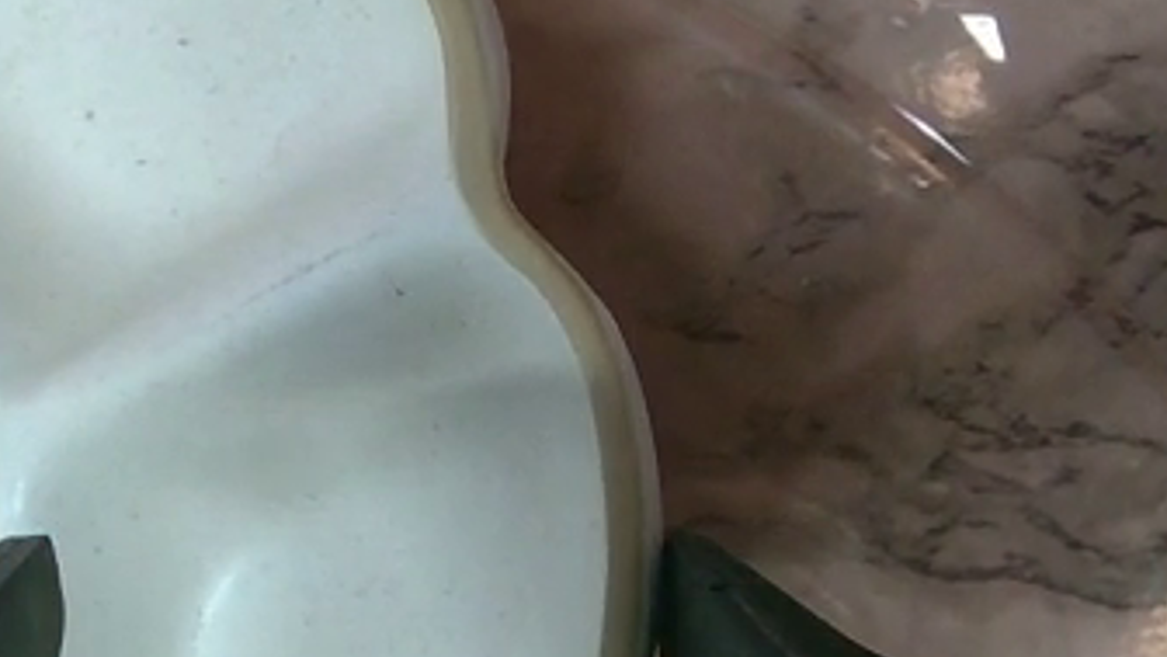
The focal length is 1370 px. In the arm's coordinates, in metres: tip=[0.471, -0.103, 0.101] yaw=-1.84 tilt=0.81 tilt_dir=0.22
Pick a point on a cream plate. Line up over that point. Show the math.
Cream plate: pixel (102, 234)
Where the gripper would land: (457, 508)
Error right in the picture ≈ -0.068 m
Error up in the picture ≈ 0.032 m
Picture right, in the arm's axes = (cos(yaw), sin(yaw)) = (cos(-1.84), sin(-1.84)) = (-0.266, -0.964)
Picture up, in the arm's axes = (-sin(yaw), cos(yaw)) = (0.964, -0.266)
Move = error right · picture right + error up · picture up = -0.068 · (-0.266, -0.964) + 0.032 · (0.964, -0.266) = (0.049, 0.057) m
New position = tip + move = (0.471, -0.103) + (0.049, 0.057) = (0.520, -0.046) m
Distance to move = √(0.049² + 0.057²) = 0.075 m
Lined up before the move (within 0.02 m)? 0.075 ≥ 0.02, so no
